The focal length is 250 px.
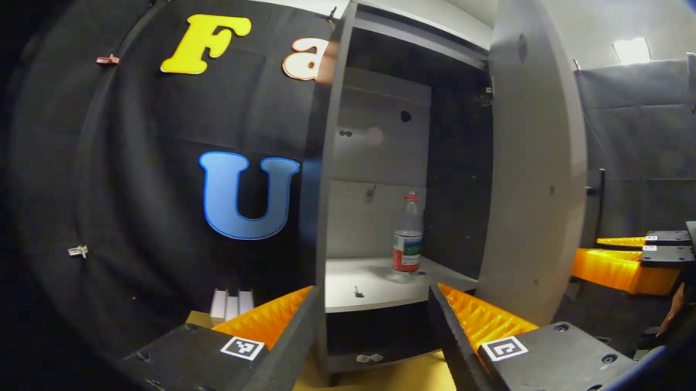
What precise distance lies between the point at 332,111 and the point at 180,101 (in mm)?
613

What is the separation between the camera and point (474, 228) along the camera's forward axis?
50.3cm

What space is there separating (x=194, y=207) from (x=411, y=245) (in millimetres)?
624

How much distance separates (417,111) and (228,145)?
59.4 centimetres

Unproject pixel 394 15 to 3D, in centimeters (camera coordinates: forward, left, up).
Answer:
(36.3, -8.3, 40.6)

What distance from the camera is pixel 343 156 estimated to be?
65.3cm

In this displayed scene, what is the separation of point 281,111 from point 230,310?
65.7cm

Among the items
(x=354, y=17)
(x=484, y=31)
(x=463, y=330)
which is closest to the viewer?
(x=463, y=330)

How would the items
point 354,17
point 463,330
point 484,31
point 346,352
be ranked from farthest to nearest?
point 484,31
point 346,352
point 354,17
point 463,330

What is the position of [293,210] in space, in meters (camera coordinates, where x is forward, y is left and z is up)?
(0.770, 0.173, -0.057)

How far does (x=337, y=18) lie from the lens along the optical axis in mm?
783

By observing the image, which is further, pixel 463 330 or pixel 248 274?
pixel 248 274

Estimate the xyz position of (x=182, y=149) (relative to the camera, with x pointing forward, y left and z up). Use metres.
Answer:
(0.626, 0.512, 0.144)

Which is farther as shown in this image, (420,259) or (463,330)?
(420,259)

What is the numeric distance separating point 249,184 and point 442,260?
60.7 cm

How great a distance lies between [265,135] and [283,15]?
22.85 inches

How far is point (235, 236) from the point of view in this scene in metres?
0.709

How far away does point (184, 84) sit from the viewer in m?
0.599

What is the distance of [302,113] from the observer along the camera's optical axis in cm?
76.4

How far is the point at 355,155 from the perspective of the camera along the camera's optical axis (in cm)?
66.1

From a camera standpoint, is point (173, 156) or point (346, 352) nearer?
point (346, 352)

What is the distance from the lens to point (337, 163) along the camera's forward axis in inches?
25.64

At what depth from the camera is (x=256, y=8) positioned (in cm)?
65.4
